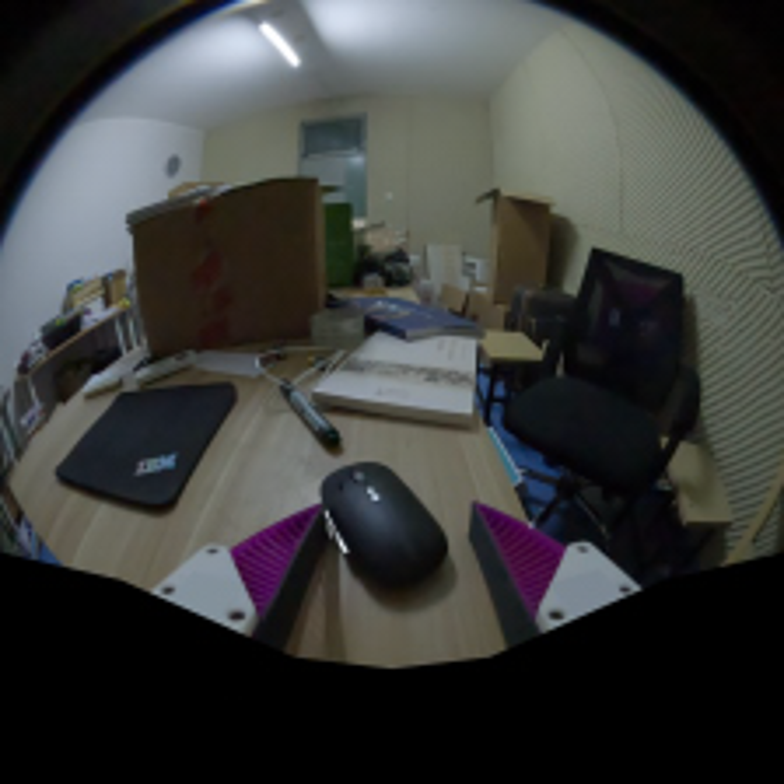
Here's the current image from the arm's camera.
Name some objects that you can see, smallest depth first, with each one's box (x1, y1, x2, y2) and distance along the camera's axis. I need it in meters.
- black computer mouse: [322, 462, 448, 588]; 0.155 m
- white book: [312, 332, 476, 427]; 0.359 m
- brown cardboard box: [130, 178, 326, 357]; 0.473 m
- blue book: [346, 298, 483, 340]; 0.547 m
- black office chair: [504, 248, 700, 542]; 0.837 m
- green box: [326, 203, 357, 287]; 1.019 m
- wooden stool: [476, 329, 542, 427]; 1.302 m
- black office chair: [504, 287, 578, 392]; 1.500 m
- brown cardboard box: [476, 189, 553, 304]; 1.685 m

